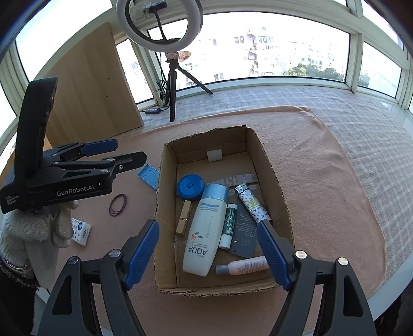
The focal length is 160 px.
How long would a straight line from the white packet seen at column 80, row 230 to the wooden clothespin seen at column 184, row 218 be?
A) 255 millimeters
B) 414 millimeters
A) 255 millimeters
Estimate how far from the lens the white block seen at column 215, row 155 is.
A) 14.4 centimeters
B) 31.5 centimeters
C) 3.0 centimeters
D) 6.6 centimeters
B) 31.5 centimeters
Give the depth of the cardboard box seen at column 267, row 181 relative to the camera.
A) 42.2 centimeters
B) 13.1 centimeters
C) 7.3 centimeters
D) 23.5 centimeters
D) 23.5 centimeters
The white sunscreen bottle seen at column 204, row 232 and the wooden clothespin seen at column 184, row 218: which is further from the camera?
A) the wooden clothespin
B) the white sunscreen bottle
A) the wooden clothespin
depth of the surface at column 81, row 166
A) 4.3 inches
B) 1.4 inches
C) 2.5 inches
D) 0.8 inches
A) 4.3 inches
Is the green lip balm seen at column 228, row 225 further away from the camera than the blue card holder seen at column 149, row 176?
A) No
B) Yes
A) No
